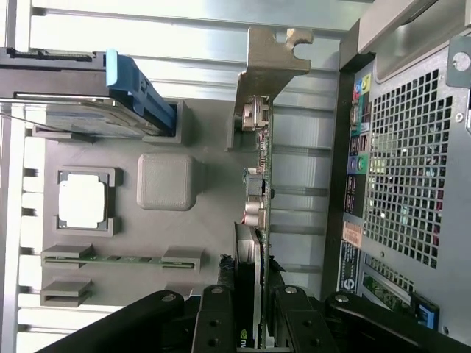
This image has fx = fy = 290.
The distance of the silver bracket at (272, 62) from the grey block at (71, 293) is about 0.27m.
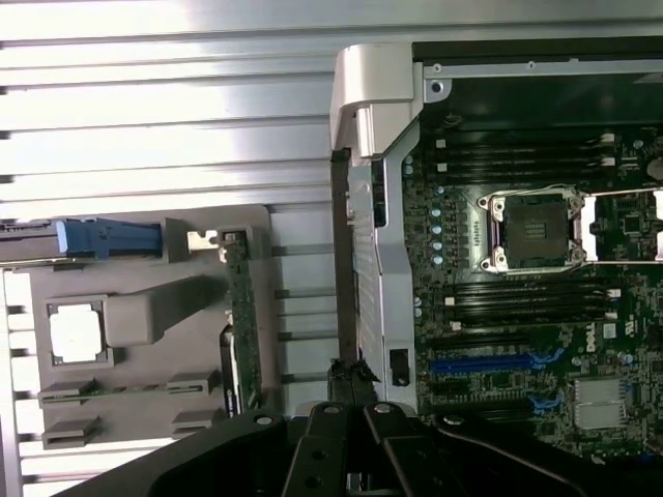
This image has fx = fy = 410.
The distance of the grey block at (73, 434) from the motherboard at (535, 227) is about 0.44m.
